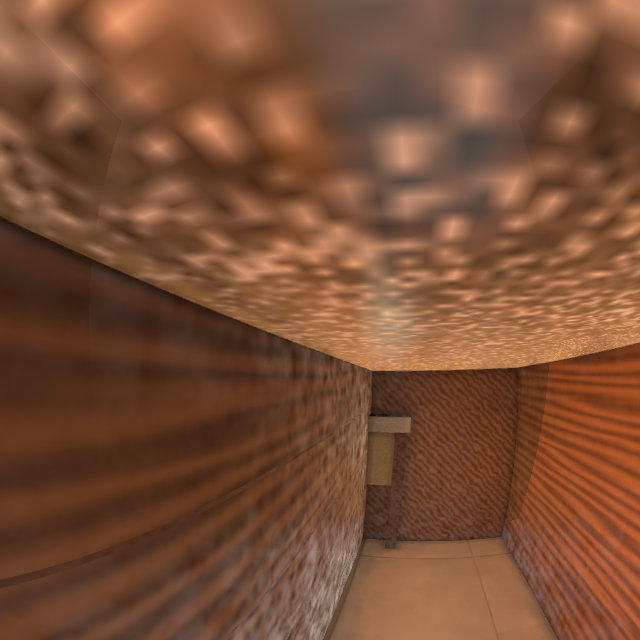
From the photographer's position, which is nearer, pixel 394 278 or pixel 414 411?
pixel 394 278

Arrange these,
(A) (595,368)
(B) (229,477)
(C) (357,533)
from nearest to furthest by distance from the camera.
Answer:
(B) (229,477) → (A) (595,368) → (C) (357,533)

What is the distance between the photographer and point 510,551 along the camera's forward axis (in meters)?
0.966

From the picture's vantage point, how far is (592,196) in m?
0.067

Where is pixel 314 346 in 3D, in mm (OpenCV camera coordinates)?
(-10, 48, 535)

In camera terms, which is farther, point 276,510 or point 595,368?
point 595,368

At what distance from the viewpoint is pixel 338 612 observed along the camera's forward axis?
0.734 meters

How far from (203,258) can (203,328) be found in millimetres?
127

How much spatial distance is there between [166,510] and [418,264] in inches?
10.39

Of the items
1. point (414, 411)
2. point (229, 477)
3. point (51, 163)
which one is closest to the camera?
point (51, 163)

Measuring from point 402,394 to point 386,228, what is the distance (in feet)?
5.004

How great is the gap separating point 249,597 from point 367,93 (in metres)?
0.501

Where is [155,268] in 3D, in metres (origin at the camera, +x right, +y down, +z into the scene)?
(-0.104, -0.033, 0.164)

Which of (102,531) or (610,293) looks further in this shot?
(610,293)

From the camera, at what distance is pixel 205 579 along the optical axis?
0.673ft

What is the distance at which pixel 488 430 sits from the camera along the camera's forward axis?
1332 mm

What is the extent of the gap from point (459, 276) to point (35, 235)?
9.78 inches

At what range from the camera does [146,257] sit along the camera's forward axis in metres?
0.147

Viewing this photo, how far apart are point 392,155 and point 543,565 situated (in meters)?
1.462

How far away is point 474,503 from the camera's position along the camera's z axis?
4.115 ft

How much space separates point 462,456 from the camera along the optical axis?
1343mm

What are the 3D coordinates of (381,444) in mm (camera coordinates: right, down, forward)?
(317, 641, 1399)

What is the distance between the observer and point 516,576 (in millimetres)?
750
